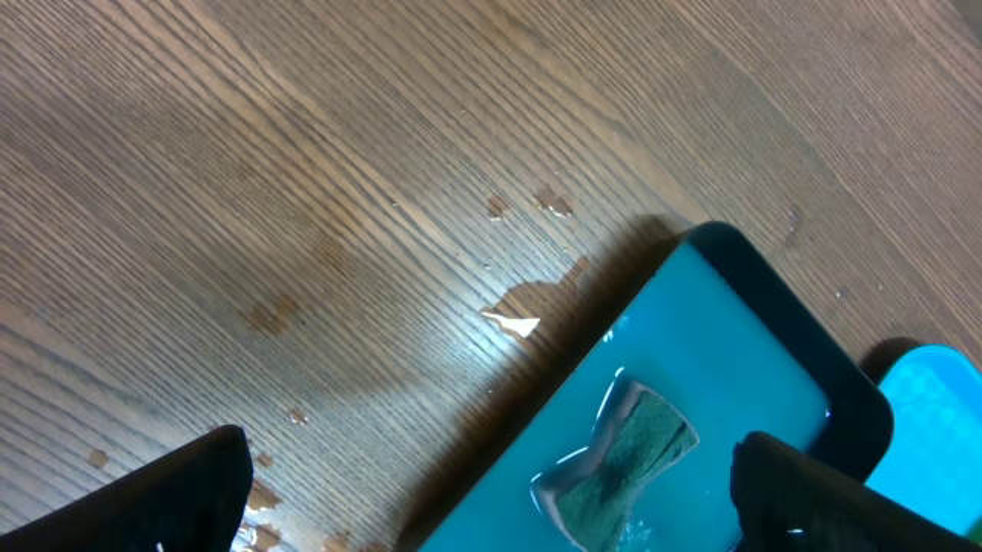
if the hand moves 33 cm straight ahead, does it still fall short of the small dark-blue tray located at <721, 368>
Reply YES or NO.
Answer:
NO
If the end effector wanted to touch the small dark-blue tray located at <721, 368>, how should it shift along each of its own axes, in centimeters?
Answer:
right 14.2 cm, down 11.4 cm, forward 18.1 cm
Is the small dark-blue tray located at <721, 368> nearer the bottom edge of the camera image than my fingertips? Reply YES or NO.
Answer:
NO
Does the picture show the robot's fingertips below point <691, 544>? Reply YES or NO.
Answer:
NO
